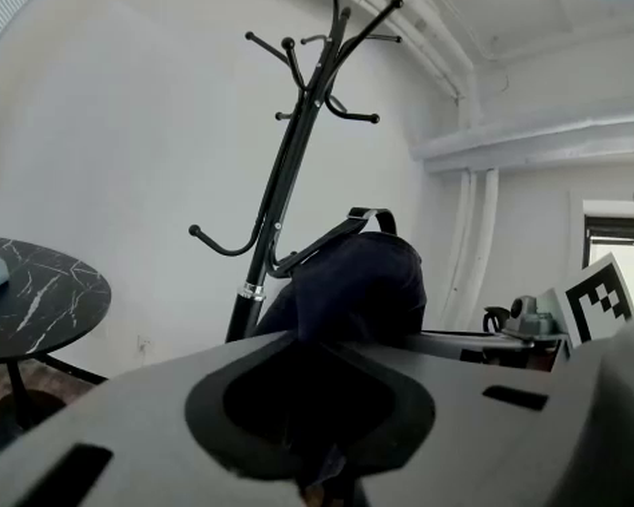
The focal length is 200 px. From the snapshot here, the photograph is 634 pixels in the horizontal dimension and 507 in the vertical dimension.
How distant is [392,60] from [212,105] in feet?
5.07

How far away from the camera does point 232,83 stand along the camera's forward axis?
760 mm

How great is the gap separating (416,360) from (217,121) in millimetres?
1093

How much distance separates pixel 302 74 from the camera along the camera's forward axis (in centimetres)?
91.9

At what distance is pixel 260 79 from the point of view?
32.21 inches

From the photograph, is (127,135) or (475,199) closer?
(127,135)

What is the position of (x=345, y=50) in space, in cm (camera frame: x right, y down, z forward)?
(6.7, -40.6, 29.0)

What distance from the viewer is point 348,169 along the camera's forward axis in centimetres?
114.7

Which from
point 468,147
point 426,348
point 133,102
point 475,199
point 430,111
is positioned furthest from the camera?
point 430,111

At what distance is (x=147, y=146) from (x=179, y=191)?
10.52 inches

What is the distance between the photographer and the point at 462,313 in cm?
118.6

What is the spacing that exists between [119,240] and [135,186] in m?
0.25

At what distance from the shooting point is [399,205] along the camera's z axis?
1403 mm

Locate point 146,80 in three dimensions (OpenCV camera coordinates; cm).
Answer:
(-80.8, -81.1, 56.1)

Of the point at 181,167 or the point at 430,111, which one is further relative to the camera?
the point at 430,111

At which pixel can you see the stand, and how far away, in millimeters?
[298,146], 327 millimeters

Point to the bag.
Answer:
(353, 281)

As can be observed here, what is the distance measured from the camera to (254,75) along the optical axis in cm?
80.1

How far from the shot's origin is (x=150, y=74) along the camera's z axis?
0.56 m
